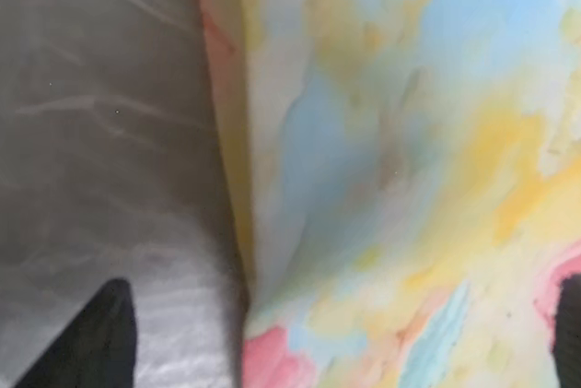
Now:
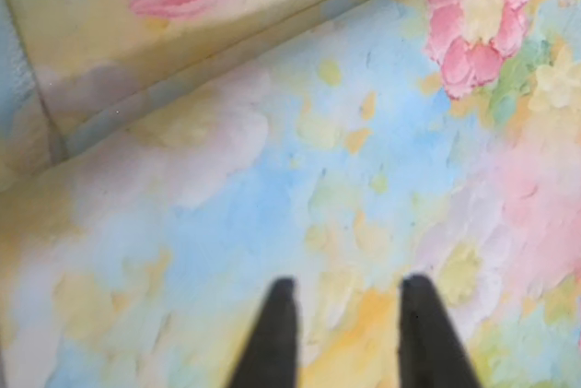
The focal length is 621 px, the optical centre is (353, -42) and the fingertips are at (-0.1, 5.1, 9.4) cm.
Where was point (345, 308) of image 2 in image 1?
out of view
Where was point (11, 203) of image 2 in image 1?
out of view
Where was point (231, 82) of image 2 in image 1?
out of view
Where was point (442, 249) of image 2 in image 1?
out of view
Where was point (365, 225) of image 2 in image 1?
out of view
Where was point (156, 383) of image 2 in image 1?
[398, 148]
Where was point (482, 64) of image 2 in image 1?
out of view
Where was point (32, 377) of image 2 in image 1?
[276, 96]
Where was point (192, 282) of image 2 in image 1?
[445, 37]
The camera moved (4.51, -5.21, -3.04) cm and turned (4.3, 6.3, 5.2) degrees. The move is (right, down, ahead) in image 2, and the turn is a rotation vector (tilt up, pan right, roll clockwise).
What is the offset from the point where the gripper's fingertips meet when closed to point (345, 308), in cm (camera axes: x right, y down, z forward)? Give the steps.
In image 1: out of view, so can't triangulate
Estimated depth ~ 17.8 cm
Right of the camera ~ -0.2 cm
Down from the camera ~ 9.4 cm
From the fingertips = (right, down, depth) - fingertips = (-0.2, 9.4, 17.8) - (-0.1, 5.1, 9.4) = (-0.1, 4.3, 8.4) cm
Between the fingers? no
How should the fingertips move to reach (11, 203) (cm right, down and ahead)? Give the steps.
In image 1: out of view, so can't triangulate
Estimated depth ~ 13.6 cm
Right of the camera ~ -7.5 cm
Down from the camera ~ 5.0 cm
From the fingertips = (right, down, depth) - fingertips = (-7.5, 5.0, 13.6) - (-0.1, 5.1, 9.4) = (-7.4, -0.1, 4.2) cm
Between the fingers? no
